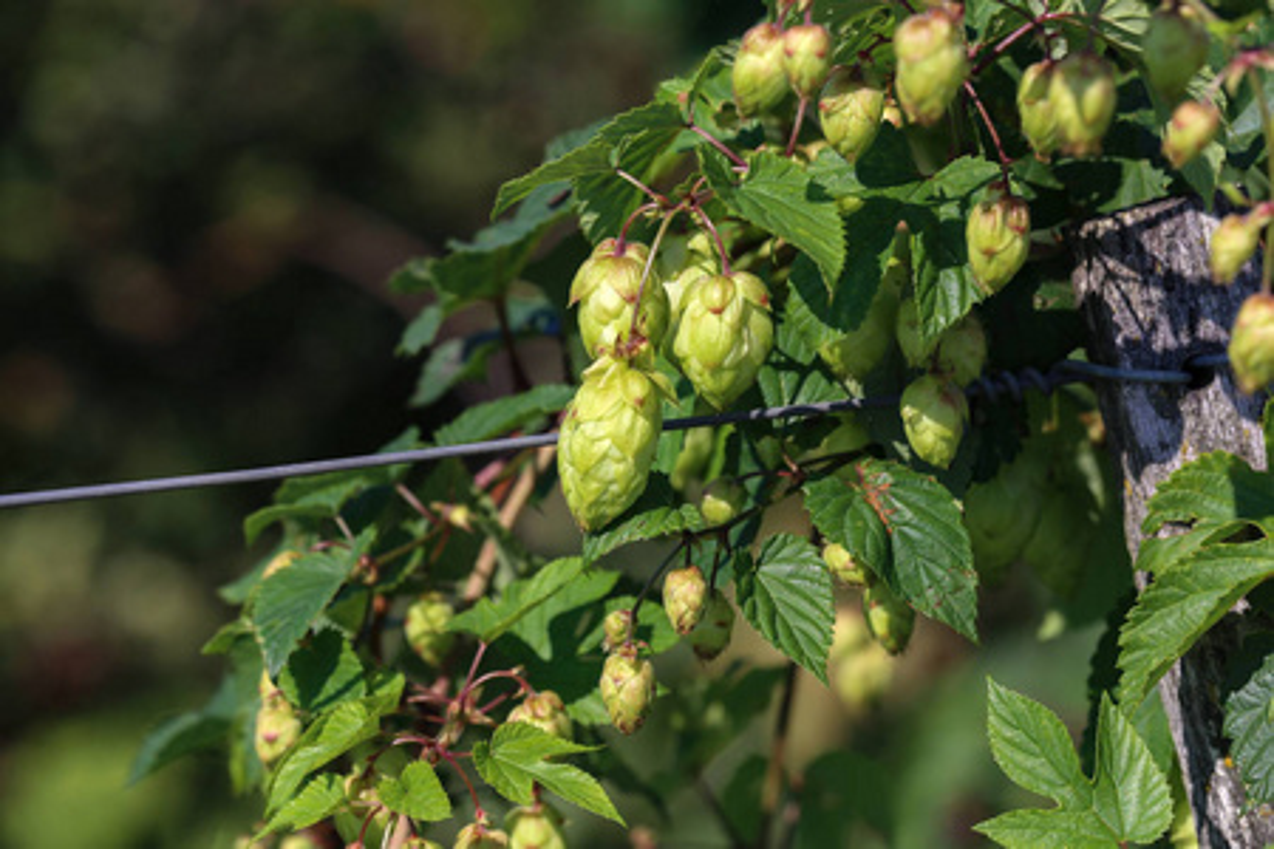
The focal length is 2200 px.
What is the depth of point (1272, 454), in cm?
51.5
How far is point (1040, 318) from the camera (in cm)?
58.1
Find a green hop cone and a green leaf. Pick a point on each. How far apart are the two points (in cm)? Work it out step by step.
Green hop cone: at (610, 440), depth ≈ 50.9 cm
Green leaf: at (904, 536), depth ≈ 54.9 cm
Gap across the image ≈ 7.7 cm
Depth gap = 54.9 - 50.9 = 4.0 cm
Total distance = √(gap across the image² + depth gap²) = √(7.7² + 4.0²) = 8.7 cm
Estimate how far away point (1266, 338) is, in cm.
43.9
